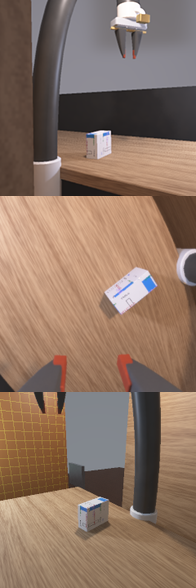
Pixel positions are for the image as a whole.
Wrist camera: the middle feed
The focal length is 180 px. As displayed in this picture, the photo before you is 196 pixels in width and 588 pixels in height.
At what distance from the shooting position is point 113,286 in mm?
399

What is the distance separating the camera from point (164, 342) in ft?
1.530

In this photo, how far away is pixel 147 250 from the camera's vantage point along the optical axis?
40.1 cm

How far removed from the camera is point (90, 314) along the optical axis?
419mm

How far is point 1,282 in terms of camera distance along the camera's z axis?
37.5 centimetres

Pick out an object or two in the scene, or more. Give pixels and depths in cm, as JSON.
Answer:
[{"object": "box", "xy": [130, 289], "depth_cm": 34.2}]

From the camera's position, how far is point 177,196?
76.0 centimetres

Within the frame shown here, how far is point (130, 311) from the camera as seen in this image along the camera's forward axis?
1.411ft
